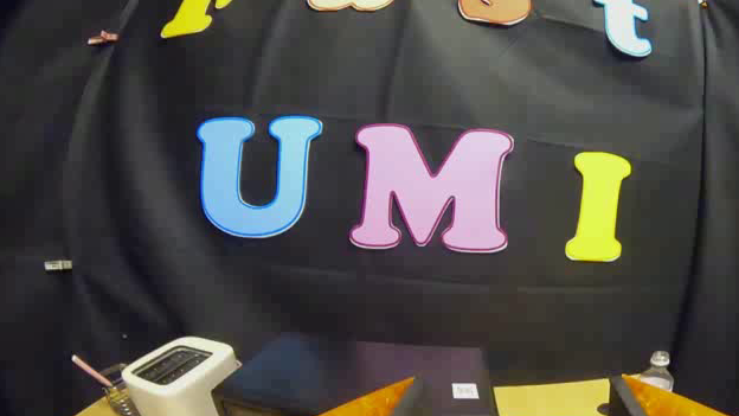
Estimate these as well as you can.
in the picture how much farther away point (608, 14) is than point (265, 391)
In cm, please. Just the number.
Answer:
45.4
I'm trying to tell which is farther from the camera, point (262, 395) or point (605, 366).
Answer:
point (605, 366)
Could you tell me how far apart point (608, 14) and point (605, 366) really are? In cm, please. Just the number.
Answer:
117.3
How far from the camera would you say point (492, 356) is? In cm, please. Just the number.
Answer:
84.3
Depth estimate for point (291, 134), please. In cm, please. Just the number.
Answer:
89.3
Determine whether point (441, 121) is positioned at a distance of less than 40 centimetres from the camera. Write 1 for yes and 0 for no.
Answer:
0
